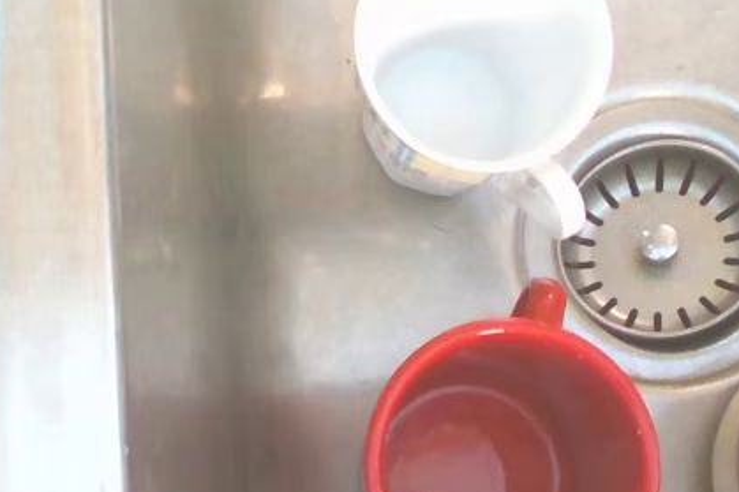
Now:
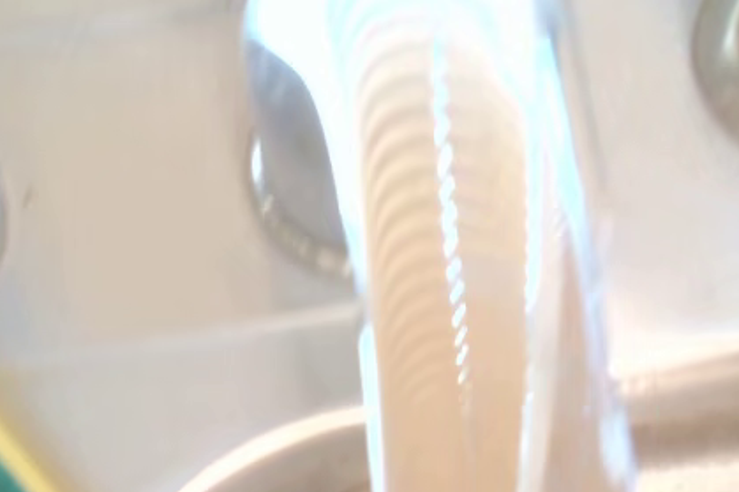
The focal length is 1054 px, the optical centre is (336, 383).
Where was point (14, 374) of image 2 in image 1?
out of view
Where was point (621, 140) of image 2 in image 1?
out of view
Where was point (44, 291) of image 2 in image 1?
out of view
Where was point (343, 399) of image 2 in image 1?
out of view
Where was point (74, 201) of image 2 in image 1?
out of view
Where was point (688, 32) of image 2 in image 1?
out of view
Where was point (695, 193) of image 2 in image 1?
out of view
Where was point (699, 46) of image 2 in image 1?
out of view
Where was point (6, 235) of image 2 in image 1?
out of view
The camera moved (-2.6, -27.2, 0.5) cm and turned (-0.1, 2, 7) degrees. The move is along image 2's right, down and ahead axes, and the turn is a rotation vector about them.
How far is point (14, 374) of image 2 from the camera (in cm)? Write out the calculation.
In image 1: out of view, so can't triangulate
Depth by eye: about 42.2 cm
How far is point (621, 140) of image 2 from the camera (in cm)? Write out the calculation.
In image 1: out of view, so can't triangulate
Depth by eye: about 43.8 cm
